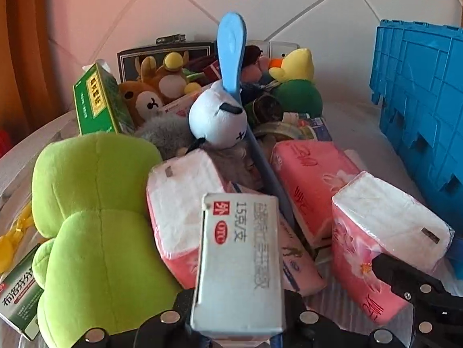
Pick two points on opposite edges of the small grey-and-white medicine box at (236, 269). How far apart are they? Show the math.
True size ≈ 2.9 cm
Edges: (198, 265), (282, 274)
Size in pixels = √((282 - 198)² + (274 - 265)²) = 84 px
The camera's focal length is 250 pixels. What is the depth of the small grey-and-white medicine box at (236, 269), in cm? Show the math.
Distance = focal length · true size / size in pixels = 250 · 2.9 / 84 = 8.6 cm
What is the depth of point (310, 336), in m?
0.071
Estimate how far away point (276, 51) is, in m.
0.645
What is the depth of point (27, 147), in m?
0.507
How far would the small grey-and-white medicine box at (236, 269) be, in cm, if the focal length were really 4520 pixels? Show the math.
Distance = focal length · true size / size in pixels = 4520 · 2.9 / 84 = 156.0 cm
